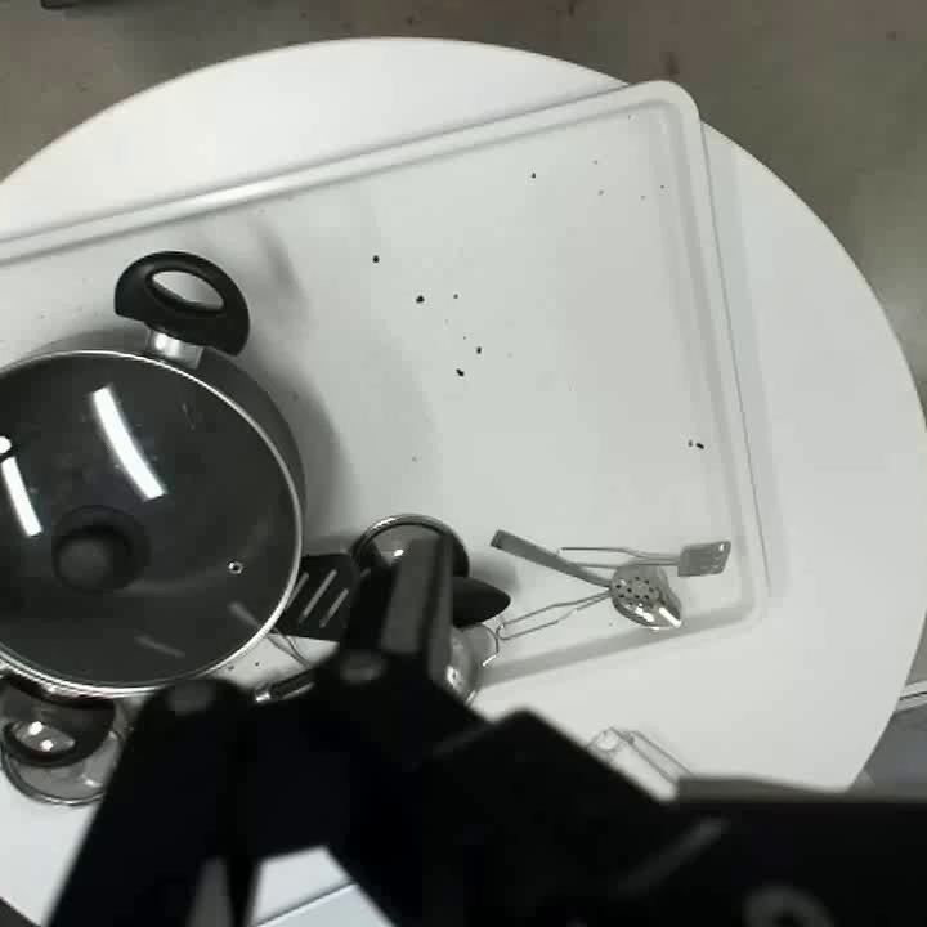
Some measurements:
Q1. Edge to edge, how wide is the loop handle, in centimeters?
A1. 5.4

Q2. Let me know the length of the loop handle. Measure in centimeters.
A2. 8.2

Q3. depth check: the loop handle vs the black spatula, which is farther
A3. black spatula

Q4. The black spatula @ (325, 596) to the loop handle @ (184, 298), how far, in centimeters?
A4. 25.1

